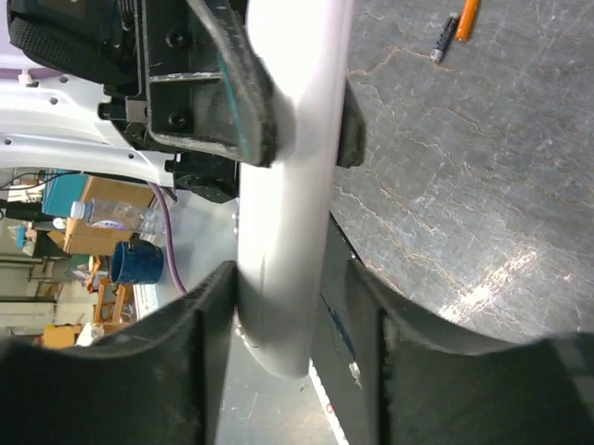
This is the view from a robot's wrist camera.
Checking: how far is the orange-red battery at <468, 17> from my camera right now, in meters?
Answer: 0.310 meters
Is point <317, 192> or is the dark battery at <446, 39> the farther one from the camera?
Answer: the dark battery at <446, 39>
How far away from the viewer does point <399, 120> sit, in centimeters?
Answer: 35.9 centimeters
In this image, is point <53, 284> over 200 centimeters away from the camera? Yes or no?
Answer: yes
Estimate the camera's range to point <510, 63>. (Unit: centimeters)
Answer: 28.4 centimeters
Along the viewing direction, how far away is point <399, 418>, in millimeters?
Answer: 73 millimeters
